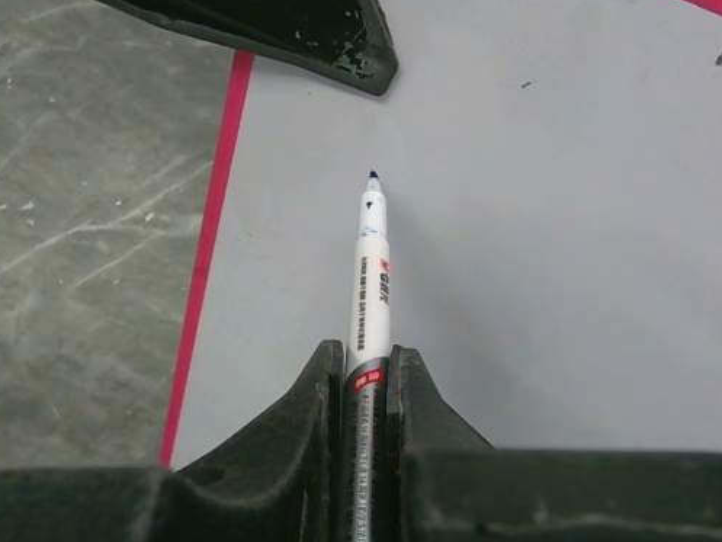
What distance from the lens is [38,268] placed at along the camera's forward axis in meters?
0.373

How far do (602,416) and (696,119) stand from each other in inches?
6.01

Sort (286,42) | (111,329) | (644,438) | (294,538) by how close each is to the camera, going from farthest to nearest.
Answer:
1. (111,329)
2. (644,438)
3. (286,42)
4. (294,538)

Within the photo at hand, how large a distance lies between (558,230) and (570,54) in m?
0.066

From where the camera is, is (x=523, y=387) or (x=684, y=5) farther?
(x=523, y=387)

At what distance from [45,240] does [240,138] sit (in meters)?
0.219

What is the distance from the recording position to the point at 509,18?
0.622 feet

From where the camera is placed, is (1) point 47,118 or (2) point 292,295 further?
(1) point 47,118

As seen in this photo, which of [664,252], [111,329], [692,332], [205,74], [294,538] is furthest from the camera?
[205,74]

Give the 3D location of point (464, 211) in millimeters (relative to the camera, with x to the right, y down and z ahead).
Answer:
(38, -22, 230)

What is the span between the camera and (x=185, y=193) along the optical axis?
40.7cm

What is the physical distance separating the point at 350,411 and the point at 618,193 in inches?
5.89

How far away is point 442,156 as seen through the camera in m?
0.217

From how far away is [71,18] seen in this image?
42.5 centimetres

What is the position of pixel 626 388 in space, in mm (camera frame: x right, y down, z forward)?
(125, 55, 287)

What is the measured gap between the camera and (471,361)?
0.275 metres

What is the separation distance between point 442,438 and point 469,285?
0.164 metres

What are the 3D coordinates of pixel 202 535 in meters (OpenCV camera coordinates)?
(-0.011, 0.019, 0.045)

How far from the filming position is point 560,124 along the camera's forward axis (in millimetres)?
209

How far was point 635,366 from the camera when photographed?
0.279m

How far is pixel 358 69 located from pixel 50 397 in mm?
268

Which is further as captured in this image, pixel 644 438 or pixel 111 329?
pixel 111 329

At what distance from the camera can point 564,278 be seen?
9.79 inches
